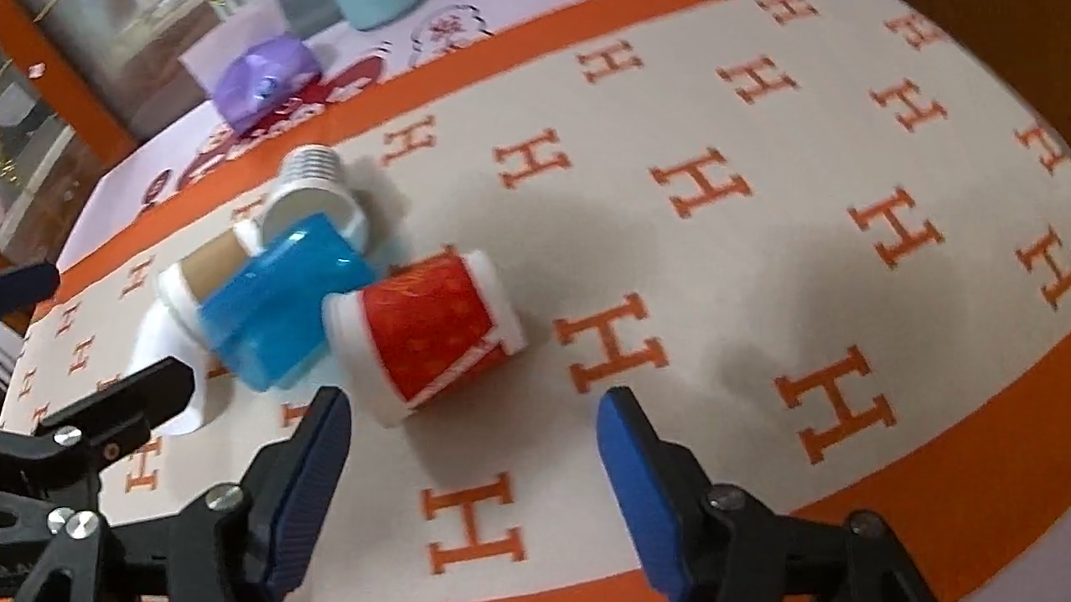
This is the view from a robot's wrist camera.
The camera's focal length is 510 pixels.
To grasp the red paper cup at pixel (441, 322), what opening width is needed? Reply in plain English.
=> The estimated width of the red paper cup at pixel (441, 322) is 7.7 centimeters.
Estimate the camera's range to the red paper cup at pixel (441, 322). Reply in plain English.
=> The red paper cup at pixel (441, 322) lies at roughly 21.7 centimeters from the camera.
